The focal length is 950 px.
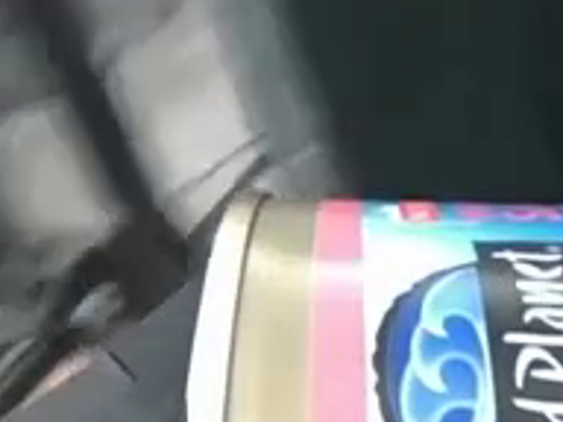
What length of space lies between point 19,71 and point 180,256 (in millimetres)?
1912

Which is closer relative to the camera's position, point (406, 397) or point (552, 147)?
point (406, 397)

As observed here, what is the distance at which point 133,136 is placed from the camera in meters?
2.131

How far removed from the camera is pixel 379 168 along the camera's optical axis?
61.36 inches

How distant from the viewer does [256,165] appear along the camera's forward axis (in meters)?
2.854

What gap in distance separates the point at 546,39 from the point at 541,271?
1.344 meters

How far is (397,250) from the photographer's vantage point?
82 millimetres

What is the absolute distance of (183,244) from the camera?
2.261 metres

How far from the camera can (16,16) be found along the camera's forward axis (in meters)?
1.945

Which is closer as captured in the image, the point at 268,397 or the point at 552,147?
the point at 268,397

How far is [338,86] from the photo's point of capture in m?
1.490

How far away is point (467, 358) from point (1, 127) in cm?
372.3

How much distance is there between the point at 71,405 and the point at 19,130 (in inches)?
142.48

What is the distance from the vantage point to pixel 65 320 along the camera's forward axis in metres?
0.741

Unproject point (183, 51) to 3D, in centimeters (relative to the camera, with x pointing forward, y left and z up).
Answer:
(385.2, 38.7, 64.9)

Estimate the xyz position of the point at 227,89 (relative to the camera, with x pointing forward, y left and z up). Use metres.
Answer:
(3.386, 0.184, 0.435)
